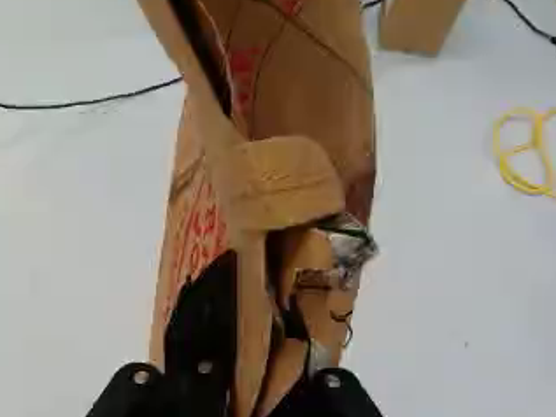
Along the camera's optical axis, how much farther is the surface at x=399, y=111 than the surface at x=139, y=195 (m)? 0.251
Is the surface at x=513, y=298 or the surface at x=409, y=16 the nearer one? surface at x=513, y=298
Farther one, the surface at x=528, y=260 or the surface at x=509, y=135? surface at x=509, y=135
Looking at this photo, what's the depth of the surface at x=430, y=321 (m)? 0.965
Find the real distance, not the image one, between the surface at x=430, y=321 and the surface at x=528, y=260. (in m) 0.316
